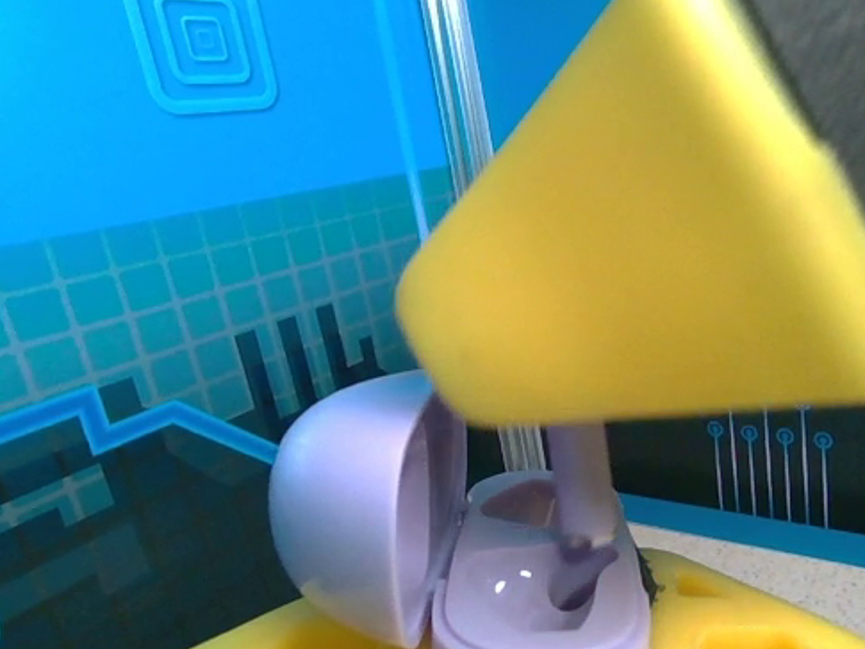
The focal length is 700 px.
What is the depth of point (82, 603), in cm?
49.5
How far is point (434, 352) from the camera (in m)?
0.06
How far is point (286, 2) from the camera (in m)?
0.62
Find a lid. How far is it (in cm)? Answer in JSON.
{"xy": [371, 466], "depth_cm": 6.1}
